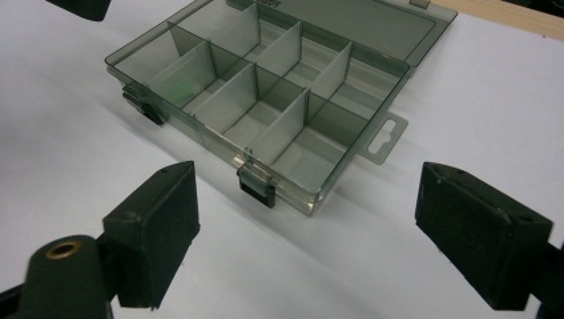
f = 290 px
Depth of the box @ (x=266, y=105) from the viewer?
24.4cm, roughly.
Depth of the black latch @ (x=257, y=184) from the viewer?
17.7cm, roughly.
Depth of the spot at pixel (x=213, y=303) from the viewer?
16.8cm, roughly.
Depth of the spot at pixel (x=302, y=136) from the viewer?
22.7cm, roughly.
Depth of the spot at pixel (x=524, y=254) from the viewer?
6.3cm, roughly.
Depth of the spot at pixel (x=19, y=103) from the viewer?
25.3cm, roughly.
